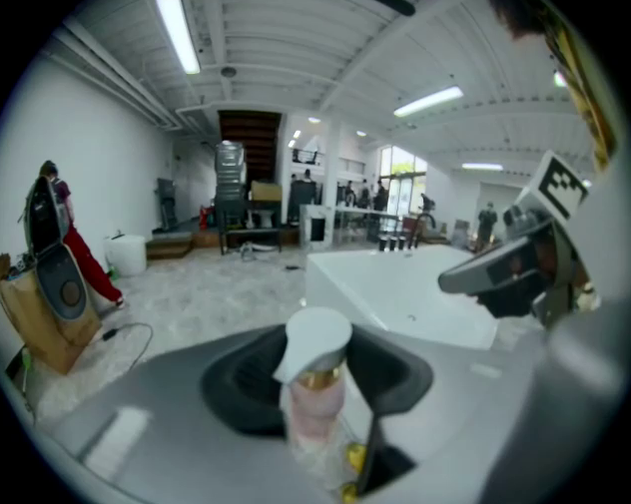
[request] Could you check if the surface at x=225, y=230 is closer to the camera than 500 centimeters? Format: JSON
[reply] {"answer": true}
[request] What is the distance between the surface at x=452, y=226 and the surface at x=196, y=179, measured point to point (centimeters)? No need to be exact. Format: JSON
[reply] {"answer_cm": 947}
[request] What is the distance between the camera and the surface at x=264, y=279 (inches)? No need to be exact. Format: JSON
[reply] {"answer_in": 61}
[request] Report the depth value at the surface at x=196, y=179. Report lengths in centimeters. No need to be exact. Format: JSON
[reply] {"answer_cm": 381}
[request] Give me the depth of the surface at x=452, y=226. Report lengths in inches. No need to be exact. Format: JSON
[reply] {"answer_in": 187}
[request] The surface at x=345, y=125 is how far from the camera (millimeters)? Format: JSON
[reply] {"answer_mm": 2593}
